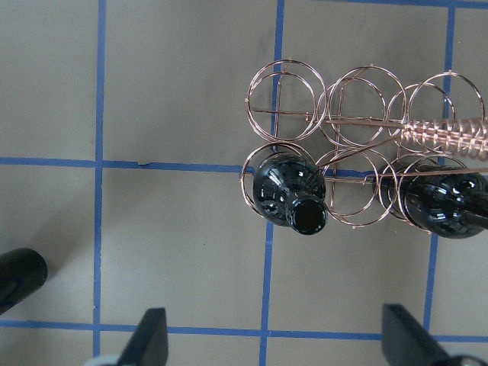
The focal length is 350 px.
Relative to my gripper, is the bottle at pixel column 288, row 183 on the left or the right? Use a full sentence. In this image, the bottle at pixel column 288, row 183 sits on the gripper's right.
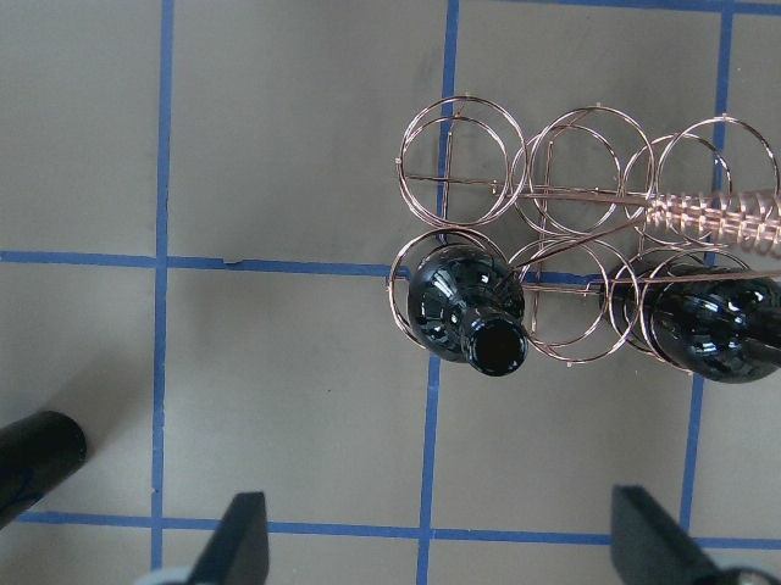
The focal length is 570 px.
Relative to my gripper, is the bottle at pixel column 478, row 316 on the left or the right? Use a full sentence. In this image, the bottle at pixel column 478, row 316 sits on the gripper's right.
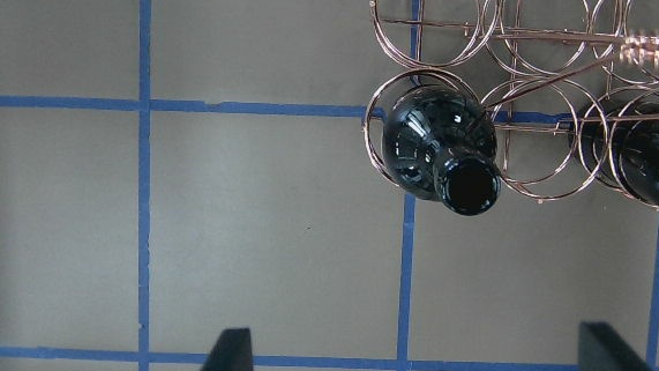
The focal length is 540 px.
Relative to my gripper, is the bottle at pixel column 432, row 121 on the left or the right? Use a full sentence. In this image, the bottle at pixel column 432, row 121 sits on the gripper's right.
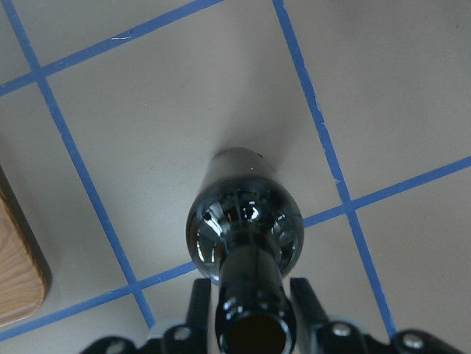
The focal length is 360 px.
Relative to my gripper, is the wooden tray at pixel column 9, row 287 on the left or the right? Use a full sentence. In this image, the wooden tray at pixel column 9, row 287 sits on the gripper's left.
